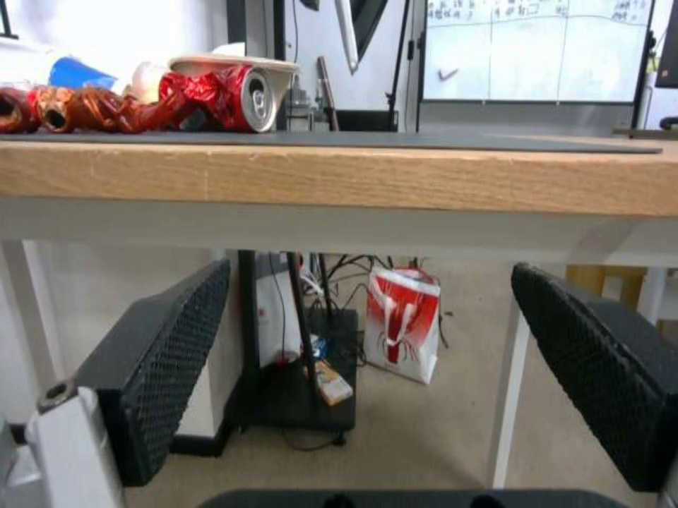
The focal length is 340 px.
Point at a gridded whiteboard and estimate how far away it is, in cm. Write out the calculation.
Position in the image: (493, 50)
Edge pixels: (426, 48), (642, 51)
Size in the image = √((642 − 426)² + (51 − 48)²) = 216 px
Actual size ≈ 142.0 cm
Distance = focal length × actual size ÷ size in the image = 340 × 142.0 ÷ 216 = 223.5 cm
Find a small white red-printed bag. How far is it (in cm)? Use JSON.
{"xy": [403, 295], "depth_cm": 134.8}
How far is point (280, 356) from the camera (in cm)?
124.0
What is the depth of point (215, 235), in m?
0.283
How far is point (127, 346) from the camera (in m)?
0.077
